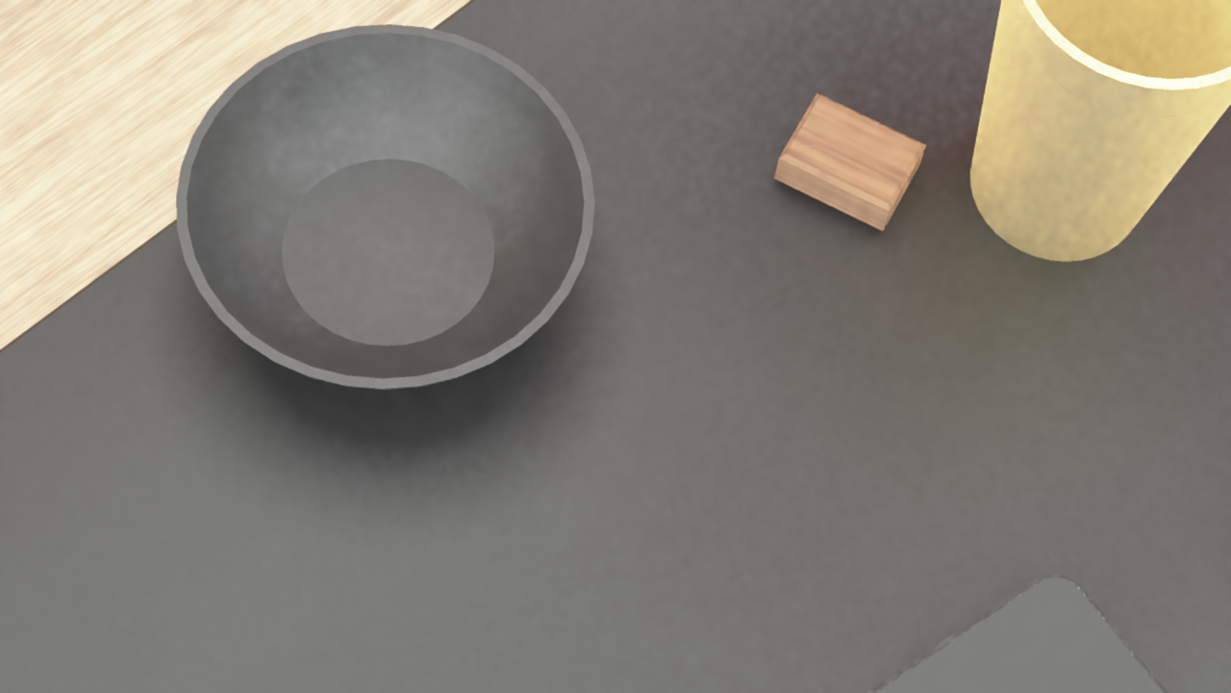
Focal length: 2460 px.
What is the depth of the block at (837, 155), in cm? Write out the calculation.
Physical size ≈ 3.7 cm
Edge pixels: (794, 134), (905, 188)
Size in the image = √((905 − 794)² + (188 − 134)²) = 123 px
Depth = focal length × physical size / size in the image = 2460 × 3.7 / 123 = 74.0 cm
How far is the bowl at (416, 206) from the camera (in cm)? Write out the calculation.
Physical size ≈ 11.6 cm
Edge pixels: (176, 206), (593, 206)
Size in the image = 593 − 176 = 417 px
Depth = focal length × physical size / size in the image = 2460 × 11.6 / 417 = 68.4 cm
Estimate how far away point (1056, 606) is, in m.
0.676
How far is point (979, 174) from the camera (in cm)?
72.7
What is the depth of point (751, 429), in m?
0.703
